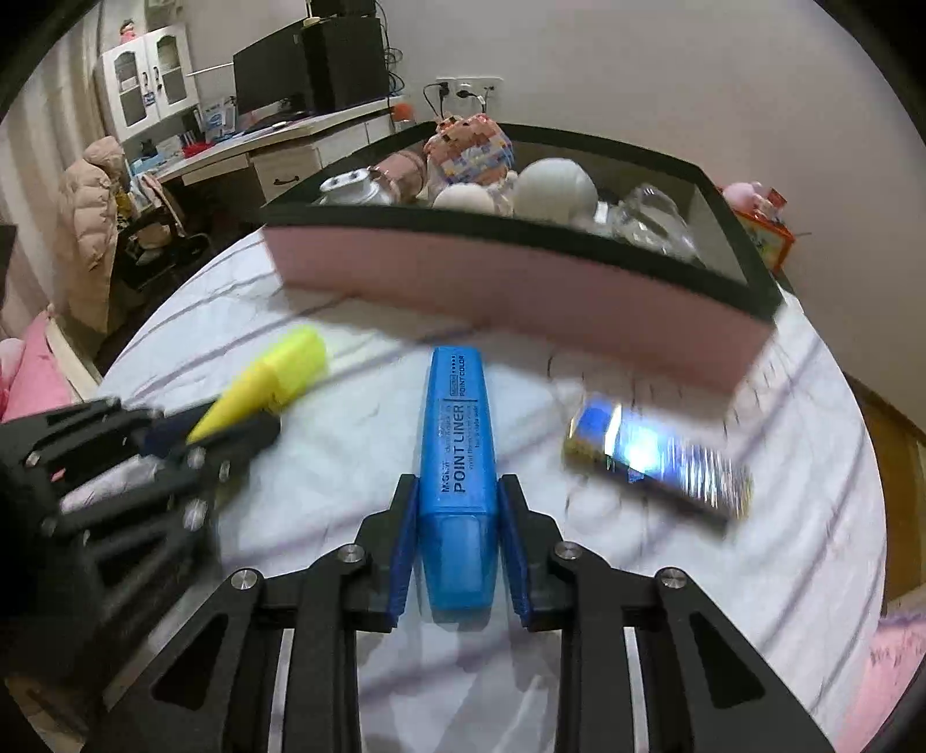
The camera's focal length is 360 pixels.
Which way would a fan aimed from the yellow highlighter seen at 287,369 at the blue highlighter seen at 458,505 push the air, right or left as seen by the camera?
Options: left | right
right
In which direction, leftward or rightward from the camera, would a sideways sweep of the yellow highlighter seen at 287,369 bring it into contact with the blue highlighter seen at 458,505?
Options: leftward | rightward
rightward
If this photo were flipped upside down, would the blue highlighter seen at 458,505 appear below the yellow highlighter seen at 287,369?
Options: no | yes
no
